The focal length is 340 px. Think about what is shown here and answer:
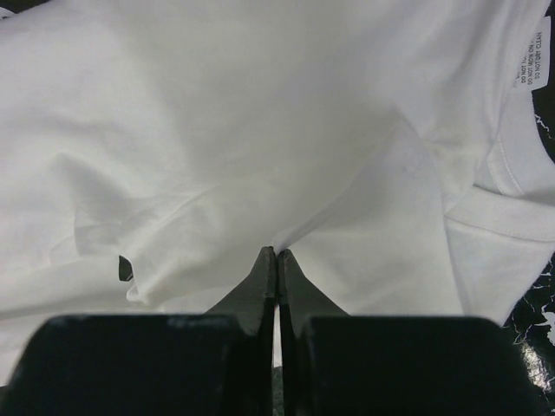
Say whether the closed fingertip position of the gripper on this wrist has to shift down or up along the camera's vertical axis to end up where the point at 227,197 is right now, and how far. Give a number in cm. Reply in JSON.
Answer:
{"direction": "up", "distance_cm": 2.8}

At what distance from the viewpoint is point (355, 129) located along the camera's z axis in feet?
0.60

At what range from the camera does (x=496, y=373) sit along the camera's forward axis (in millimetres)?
31

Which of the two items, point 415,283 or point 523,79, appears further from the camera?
point 415,283

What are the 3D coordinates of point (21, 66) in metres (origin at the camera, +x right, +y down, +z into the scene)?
(-0.145, -0.081, 0.188)

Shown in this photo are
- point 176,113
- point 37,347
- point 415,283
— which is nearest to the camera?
point 37,347

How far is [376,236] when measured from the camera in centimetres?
20.0

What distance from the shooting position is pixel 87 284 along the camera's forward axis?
0.24m

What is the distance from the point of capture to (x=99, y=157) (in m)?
0.20

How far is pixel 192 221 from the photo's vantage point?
21.2 centimetres

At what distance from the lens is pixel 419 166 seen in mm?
182

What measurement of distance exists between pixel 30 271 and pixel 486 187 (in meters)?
0.31

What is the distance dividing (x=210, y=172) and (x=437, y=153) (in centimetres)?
12.7

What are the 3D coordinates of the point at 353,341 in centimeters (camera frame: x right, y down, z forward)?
(0.7, 1.3, 3.3)

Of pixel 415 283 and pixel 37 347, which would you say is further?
pixel 415 283

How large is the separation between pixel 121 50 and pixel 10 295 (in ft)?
0.67

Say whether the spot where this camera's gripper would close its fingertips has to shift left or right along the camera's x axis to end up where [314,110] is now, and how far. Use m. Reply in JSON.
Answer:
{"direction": "right", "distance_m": 0.019}

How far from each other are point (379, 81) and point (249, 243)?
11.9cm

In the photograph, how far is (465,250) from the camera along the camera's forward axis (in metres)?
0.20

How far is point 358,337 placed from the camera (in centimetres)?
3.3

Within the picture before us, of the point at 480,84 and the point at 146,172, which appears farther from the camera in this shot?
the point at 146,172

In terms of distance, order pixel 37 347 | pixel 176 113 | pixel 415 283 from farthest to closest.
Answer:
pixel 415 283 > pixel 176 113 > pixel 37 347

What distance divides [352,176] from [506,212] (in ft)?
0.29

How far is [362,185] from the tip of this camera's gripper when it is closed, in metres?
0.07

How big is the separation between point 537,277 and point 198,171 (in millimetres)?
218

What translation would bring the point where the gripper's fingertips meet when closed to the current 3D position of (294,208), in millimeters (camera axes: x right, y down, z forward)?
(10, -21, 54)

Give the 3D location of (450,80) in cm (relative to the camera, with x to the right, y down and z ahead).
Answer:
(8.4, -6.5, 16.7)
